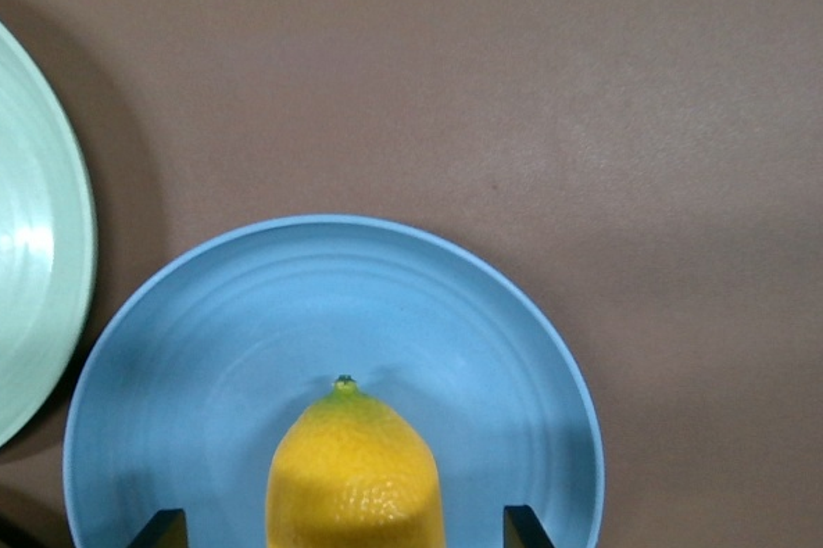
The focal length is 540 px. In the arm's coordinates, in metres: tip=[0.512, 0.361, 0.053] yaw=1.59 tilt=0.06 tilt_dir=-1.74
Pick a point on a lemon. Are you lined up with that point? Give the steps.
Lemon: at (354, 532)
Where the gripper would land: (346, 513)
Offset right in the image: about 0.004 m
Offset up in the image: about 0.000 m
Image right, in the arm's axes = (cos(yaw), sin(yaw)) = (cos(1.59), sin(1.59)) = (-0.019, 1.000)
Image up, in the arm's axes = (-sin(yaw), cos(yaw)) = (-1.000, -0.019)
Move = offset right * image right + offset up * image up = 0.004 * (-0.019, 1.000) + 0.000 * (-1.000, -0.019) = (0.000, 0.004) m
New position = tip + move = (0.512, 0.361) + (0.000, 0.004) = (0.512, 0.365) m
Length of the move = sqrt(0.000^2 + 0.004^2) = 0.004 m
Lined up (within 0.02 m)? 0.004 < 0.02, so yes
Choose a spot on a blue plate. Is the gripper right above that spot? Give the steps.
Blue plate: at (489, 329)
Where the gripper would land: (346, 513)
Offset right in the image: about 0.049 m
Offset up in the image: about 0.052 m
Image right, in the arm's axes = (cos(yaw), sin(yaw)) = (cos(1.59), sin(1.59)) = (-0.019, 1.000)
Image up, in the arm's axes = (-sin(yaw), cos(yaw)) = (-1.000, -0.019)
Move = offset right * image right + offset up * image up = 0.049 * (-0.019, 1.000) + 0.052 * (-1.000, -0.019) = (-0.053, 0.048) m
New position = tip + move = (0.512, 0.361) + (-0.053, 0.048) = (0.459, 0.409) m
Length of the move = sqrt((-0.053)^2 + 0.048^2) = 0.072 m
Lined up (within 0.02 m)? 0.072 >= 0.02, so no
